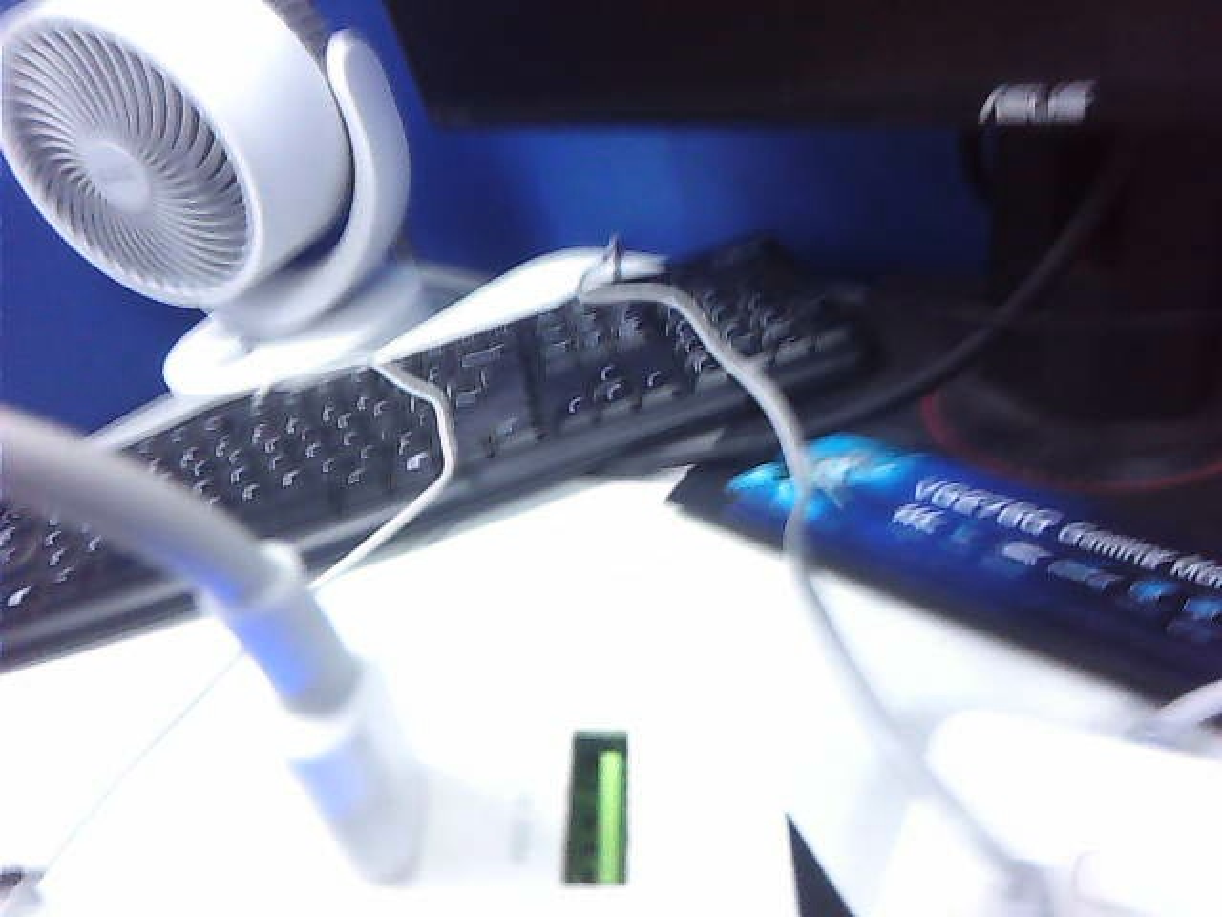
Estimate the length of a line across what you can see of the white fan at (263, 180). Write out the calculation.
Real size ≈ 24.1 cm
Edge pixels: (37, 206), (408, 165)
Size in the image = √((408 − 37)² + (206 − 165)²) = 373 px
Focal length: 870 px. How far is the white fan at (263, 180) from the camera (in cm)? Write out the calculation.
Distance = focal length × real size / size in the image = 870 × 24.1 / 373 = 56.2 cm
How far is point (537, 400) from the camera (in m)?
0.399
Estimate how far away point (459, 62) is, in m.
0.404
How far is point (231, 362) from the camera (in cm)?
62.3
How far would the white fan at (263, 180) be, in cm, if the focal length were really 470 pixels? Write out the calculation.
Distance = focal length × real size / size in the image = 470 × 24.1 / 373 = 30.4 cm
